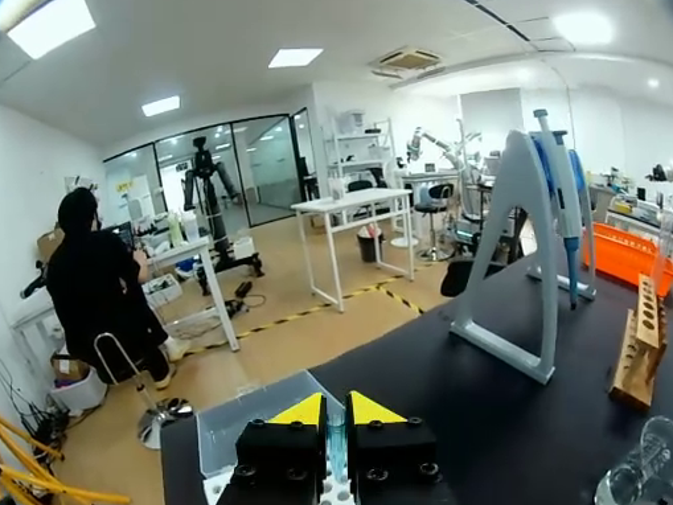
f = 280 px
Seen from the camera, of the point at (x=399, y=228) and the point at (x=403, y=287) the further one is the point at (x=399, y=228).
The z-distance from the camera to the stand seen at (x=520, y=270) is 0.52 m.
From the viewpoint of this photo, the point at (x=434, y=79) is 4.22 m away.
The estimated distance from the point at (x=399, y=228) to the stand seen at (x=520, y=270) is 3.23 m.
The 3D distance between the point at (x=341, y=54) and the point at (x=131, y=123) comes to 3.61 m.
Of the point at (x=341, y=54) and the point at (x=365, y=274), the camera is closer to the point at (x=365, y=274).
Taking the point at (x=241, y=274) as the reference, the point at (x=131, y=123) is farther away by 0.47 m.
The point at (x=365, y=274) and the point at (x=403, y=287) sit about 0.45 m from each other.
